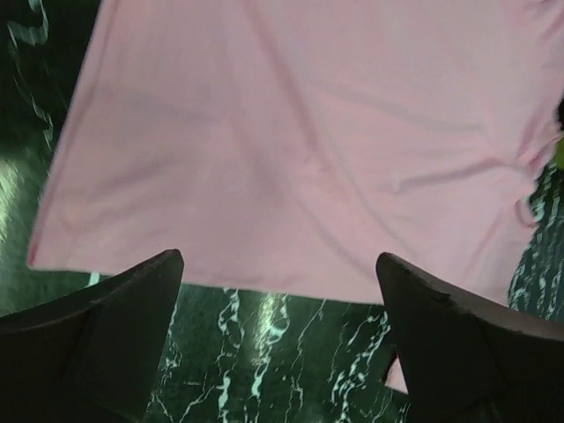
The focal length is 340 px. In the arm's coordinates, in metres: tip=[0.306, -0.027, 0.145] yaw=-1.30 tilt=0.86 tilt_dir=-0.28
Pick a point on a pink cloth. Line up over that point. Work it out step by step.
Pink cloth: pixel (285, 141)
Where the gripper would land: (186, 212)
Offset right in the image: about 0.090 m
Offset up in the image: about 0.058 m
Image right, in the arm's axes = (cos(yaw), sin(yaw)) = (cos(-1.30), sin(-1.30)) = (0.267, -0.964)
Image up, in the arm's axes = (-sin(yaw), cos(yaw)) = (0.964, 0.267)
Move = offset right * image right + offset up * image up = 0.090 * (0.267, -0.964) + 0.058 * (0.964, 0.267) = (0.080, -0.071) m
Target = tip + move = (0.306, -0.027) + (0.080, -0.071) = (0.386, -0.098) m
Distance to move = sqrt(0.080^2 + (-0.071)^2) = 0.107 m
Lined up before moving (within 0.02 m)? 0.107 >= 0.02, so no
